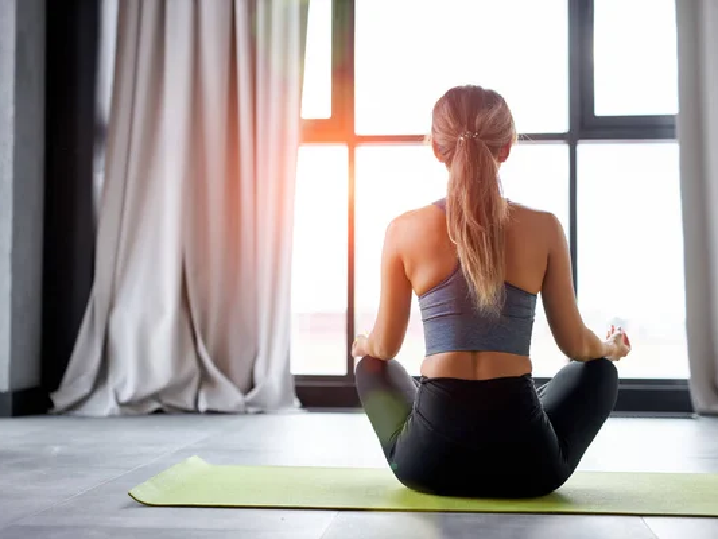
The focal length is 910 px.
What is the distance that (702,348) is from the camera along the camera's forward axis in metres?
3.70

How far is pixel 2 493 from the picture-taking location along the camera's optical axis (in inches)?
81.0

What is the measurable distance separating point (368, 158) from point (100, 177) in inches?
47.4

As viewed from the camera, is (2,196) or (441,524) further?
(2,196)

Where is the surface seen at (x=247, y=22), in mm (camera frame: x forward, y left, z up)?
(3921, 482, 1065)

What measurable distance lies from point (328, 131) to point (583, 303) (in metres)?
1.36

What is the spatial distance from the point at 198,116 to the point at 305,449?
1771 millimetres

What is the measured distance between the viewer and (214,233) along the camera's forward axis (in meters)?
3.89

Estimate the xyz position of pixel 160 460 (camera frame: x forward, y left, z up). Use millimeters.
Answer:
(2572, 560, -539)

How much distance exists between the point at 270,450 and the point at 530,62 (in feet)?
7.30

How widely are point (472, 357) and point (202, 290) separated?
89.3 inches

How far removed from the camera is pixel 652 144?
3.97 m

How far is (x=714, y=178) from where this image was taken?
3.70m

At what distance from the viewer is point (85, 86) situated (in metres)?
4.08

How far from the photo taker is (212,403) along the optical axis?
3766 millimetres

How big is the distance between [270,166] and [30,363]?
51.7 inches

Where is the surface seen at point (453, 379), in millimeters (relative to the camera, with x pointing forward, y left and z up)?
(1814, -188, -219)

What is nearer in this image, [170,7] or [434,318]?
[434,318]

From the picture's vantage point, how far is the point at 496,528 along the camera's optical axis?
166 centimetres

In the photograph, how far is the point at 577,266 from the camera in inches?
155

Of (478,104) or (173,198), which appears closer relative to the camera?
(478,104)
